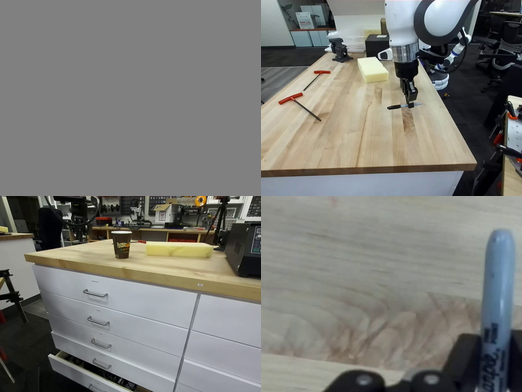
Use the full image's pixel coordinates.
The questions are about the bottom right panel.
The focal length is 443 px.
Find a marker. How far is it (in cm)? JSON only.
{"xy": [498, 273], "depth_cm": 16.0}
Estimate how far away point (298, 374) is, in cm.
22.0
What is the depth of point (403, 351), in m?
0.222
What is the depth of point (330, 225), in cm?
20.5
